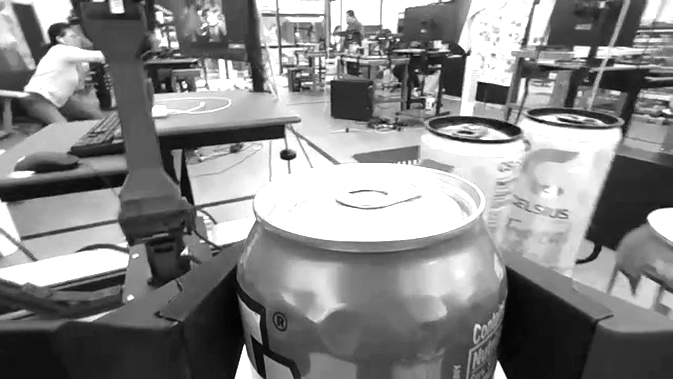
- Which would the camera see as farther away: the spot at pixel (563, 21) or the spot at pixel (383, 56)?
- the spot at pixel (383, 56)
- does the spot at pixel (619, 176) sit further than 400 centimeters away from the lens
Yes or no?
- no
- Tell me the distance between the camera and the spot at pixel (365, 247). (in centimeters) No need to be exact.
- Maybe 6 centimeters.
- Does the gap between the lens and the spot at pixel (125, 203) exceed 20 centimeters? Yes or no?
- yes
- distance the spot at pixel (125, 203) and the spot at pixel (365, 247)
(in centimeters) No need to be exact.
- 46 centimeters or so.
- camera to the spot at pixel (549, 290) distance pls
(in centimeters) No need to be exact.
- The spot at pixel (549, 290) sits about 7 centimeters away.
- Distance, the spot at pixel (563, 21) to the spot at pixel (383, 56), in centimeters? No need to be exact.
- I get 258 centimeters.
